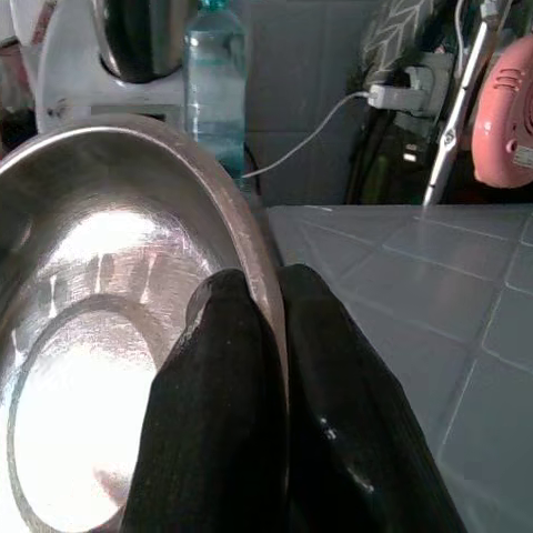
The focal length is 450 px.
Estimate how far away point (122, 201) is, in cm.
15.0
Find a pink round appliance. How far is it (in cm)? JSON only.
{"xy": [523, 111], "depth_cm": 45.1}
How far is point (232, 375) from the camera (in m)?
0.06
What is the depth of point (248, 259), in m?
0.08
